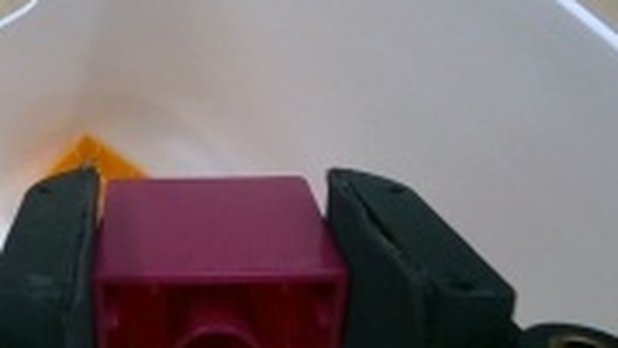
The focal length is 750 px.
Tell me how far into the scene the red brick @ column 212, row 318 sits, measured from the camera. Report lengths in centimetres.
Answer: 8.8
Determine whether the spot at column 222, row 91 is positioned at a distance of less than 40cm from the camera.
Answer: yes
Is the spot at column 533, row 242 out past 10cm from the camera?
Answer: yes
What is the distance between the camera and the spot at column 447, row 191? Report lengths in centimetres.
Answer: 19.4
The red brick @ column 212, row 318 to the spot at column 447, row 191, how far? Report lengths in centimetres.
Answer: 11.6
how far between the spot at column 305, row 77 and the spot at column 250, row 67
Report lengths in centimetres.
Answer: 2.1
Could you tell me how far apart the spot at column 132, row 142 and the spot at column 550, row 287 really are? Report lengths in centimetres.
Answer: 14.7
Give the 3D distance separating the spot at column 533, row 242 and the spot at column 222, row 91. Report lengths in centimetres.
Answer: 10.5
